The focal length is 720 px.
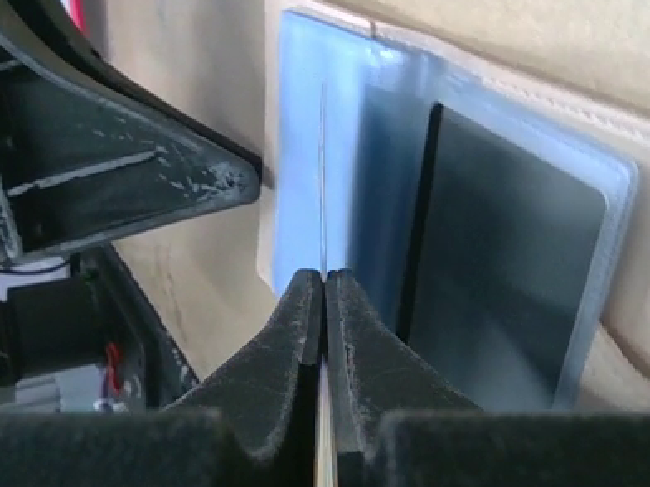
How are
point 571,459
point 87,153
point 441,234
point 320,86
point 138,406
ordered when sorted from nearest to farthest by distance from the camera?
1. point 571,459
2. point 441,234
3. point 320,86
4. point 87,153
5. point 138,406

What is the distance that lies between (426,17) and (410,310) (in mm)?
72

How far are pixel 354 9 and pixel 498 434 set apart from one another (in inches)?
6.97

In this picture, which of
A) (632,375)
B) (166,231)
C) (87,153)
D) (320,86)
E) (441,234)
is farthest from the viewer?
(166,231)

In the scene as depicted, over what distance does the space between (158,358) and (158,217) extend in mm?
203

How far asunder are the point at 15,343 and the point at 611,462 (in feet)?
1.544

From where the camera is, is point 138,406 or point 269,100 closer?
point 269,100

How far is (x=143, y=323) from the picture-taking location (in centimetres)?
44.0

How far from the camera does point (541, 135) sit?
13.7cm

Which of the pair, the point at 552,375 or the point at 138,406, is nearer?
the point at 552,375

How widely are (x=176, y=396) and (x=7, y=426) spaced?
0.384 meters

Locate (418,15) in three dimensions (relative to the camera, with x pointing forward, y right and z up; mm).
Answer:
(171, 23, 55)

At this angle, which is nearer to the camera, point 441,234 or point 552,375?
point 552,375

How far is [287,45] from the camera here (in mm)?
216

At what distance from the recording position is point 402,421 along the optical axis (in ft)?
0.115

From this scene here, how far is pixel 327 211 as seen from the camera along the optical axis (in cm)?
20.8

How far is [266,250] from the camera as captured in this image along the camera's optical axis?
26.8 centimetres

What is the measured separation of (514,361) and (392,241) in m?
0.045

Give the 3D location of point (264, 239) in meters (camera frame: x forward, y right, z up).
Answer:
(0.269, -0.022, 0.002)

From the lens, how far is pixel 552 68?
13.8cm

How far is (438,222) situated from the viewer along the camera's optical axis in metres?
0.167

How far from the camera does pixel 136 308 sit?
0.454 metres

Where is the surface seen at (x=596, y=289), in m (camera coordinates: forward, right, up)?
(0.129, 0.049, -0.008)
